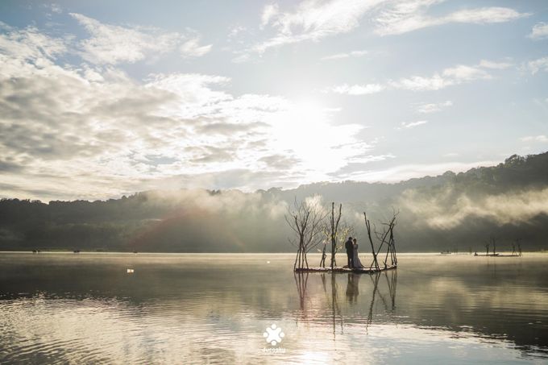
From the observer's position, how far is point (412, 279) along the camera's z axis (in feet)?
136

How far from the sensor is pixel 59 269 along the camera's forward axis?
64875 millimetres

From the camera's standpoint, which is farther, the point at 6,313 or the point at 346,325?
the point at 6,313

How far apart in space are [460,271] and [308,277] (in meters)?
19.0

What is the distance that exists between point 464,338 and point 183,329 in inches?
356

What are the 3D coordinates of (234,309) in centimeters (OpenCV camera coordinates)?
(-171, 555, 2284)

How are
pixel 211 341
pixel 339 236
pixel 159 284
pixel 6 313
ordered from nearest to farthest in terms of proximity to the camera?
1. pixel 211 341
2. pixel 6 313
3. pixel 159 284
4. pixel 339 236

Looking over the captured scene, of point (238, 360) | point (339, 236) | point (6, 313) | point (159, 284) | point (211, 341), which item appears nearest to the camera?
point (238, 360)

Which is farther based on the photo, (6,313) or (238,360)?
(6,313)

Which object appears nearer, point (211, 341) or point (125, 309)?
point (211, 341)

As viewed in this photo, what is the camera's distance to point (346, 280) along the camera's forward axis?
135ft

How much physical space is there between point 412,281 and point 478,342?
974 inches

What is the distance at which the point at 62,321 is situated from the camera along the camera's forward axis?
1998 centimetres

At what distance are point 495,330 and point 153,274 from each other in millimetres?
40954

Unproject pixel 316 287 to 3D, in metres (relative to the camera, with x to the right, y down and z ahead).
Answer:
(2.81, 6.97, 34.62)

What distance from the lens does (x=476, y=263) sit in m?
79.8

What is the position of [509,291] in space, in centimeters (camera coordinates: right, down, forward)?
(1390, 642, 3072)

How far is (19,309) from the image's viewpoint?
23531 millimetres

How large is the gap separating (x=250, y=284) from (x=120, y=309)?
15.0m

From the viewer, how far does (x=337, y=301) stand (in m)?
25.6

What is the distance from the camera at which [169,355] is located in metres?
13.7

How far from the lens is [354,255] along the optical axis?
51312mm

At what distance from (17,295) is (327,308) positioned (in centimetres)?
1880
